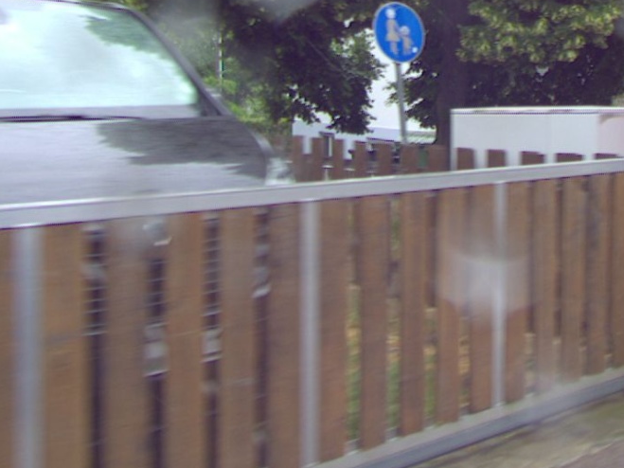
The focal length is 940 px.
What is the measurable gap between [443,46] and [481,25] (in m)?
2.87

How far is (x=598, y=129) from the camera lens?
4.69m

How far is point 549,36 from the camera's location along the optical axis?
9.96 meters

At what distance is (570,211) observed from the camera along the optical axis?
3.83 m

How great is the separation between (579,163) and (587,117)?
98 centimetres

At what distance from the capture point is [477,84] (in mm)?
15954

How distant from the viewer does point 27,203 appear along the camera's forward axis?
2489 mm

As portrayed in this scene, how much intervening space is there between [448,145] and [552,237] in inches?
34.9

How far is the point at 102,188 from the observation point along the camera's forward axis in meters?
3.00

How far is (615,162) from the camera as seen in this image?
4.10 metres

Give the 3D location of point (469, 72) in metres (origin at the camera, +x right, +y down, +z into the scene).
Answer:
(2.62, -2.57, 15.29)

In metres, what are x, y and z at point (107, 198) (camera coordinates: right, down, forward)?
(-0.55, -0.10, 2.61)

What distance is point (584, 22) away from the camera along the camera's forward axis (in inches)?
384

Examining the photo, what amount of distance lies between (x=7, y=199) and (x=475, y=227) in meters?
3.01

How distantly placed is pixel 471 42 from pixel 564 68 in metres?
3.59

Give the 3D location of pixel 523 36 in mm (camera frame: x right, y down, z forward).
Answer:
(2293, -2048, 9881)

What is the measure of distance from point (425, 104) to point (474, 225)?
855 centimetres

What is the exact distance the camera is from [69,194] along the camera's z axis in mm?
2626
